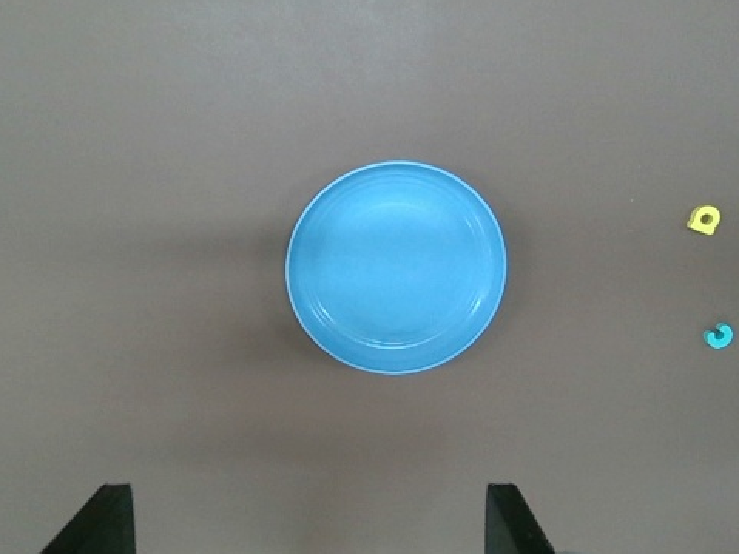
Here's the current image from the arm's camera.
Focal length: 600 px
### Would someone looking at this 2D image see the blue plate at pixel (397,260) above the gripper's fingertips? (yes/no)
Yes.

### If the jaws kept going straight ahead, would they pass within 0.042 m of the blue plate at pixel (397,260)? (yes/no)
No.

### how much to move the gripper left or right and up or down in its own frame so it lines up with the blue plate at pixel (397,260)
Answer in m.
It's 0.054 m to the right and 0.038 m up.

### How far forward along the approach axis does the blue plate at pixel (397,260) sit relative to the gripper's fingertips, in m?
Something like 0.393 m.

